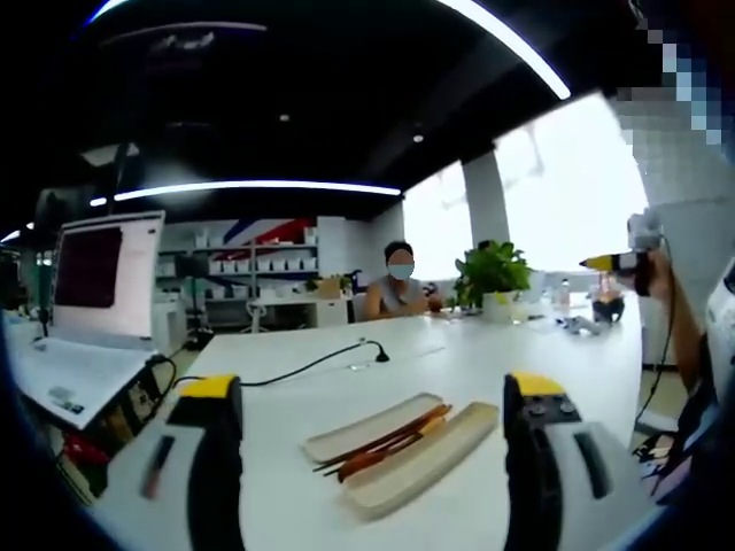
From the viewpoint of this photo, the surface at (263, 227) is 4.8 m away.
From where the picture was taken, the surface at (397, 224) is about 4.9 m away.
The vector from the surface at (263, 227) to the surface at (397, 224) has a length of 2.9 m.
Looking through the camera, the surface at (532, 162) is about 2.2 m away.
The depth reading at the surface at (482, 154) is 2.8 m.
